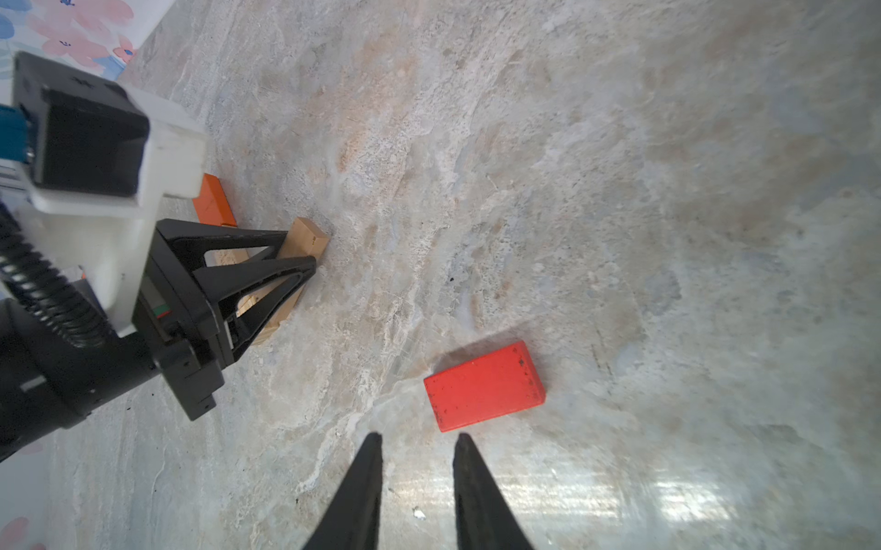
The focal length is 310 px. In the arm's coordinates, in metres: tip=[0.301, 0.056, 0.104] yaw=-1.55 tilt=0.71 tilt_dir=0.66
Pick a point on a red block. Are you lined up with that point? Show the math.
Red block: pixel (493, 386)
Where the gripper would land if it went straight down: (491, 388)
Error right in the picture ≈ 0.002 m
Error up in the picture ≈ 0.002 m
Picture right, in the arm's axes = (cos(yaw), sin(yaw)) = (cos(-1.55), sin(-1.55)) = (0.021, -1.000)
Picture up, in the arm's axes = (-sin(yaw), cos(yaw)) = (1.000, 0.021)
Move = error right × picture right + error up × picture up = 0.002 × (0.021, -1.000) + 0.002 × (1.000, 0.021) = (0.002, -0.002) m
Goal = tip + move = (0.301, 0.056) + (0.002, -0.002) = (0.303, 0.054) m
Length of the move = √(0.002² + (-0.002)²) = 0.003 m
Lined up (within 0.02 m)? 0.003 < 0.02, so yes
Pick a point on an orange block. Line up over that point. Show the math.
Orange block: pixel (212, 205)
Where the gripper would land if it went straight down: (491, 388)
Error right in the picture ≈ -0.259 m
Error up in the picture ≈ 0.128 m
Picture right, in the arm's axes = (cos(yaw), sin(yaw)) = (cos(-1.55), sin(-1.55)) = (0.021, -1.000)
Picture up, in the arm's axes = (-sin(yaw), cos(yaw)) = (1.000, 0.021)
Move = error right × picture right + error up × picture up = -0.259 × (0.021, -1.000) + 0.128 × (1.000, 0.021) = (0.123, 0.262) m
Goal = tip + move = (0.301, 0.056) + (0.123, 0.262) = (0.424, 0.318) m
Length of the move = √(0.123² + 0.262²) = 0.289 m
Already lined up (within 0.02 m)? 0.289 ≥ 0.02, so no
